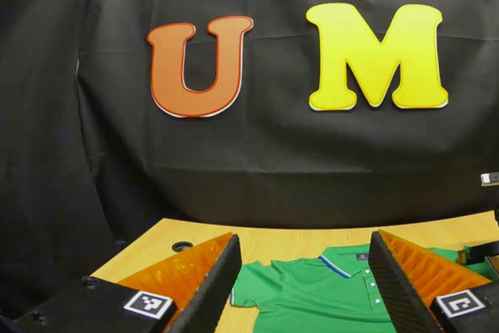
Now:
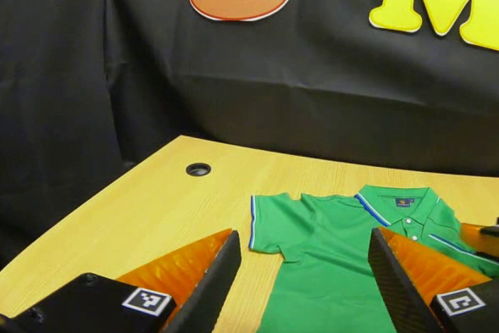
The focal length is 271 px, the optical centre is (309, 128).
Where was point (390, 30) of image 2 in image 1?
[330, 110]
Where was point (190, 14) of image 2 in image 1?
[155, 111]
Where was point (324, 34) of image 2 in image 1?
[271, 121]
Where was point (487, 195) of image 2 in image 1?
[446, 233]
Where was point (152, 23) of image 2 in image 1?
[124, 118]
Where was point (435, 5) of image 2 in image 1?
[367, 78]
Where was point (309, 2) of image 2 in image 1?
[256, 93]
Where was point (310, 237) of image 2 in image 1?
[280, 293]
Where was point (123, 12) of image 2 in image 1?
[97, 107]
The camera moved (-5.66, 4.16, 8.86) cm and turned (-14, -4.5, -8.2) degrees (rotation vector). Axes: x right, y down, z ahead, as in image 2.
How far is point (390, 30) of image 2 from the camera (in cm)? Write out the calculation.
Same point in image 1: (330, 110)
Lens distortion: too large to triangulate
Depth by eye ≈ 50.7 cm
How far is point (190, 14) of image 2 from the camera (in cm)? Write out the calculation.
Same point in image 1: (155, 111)
Lens distortion: too large to triangulate
Depth by eye ≈ 55.9 cm
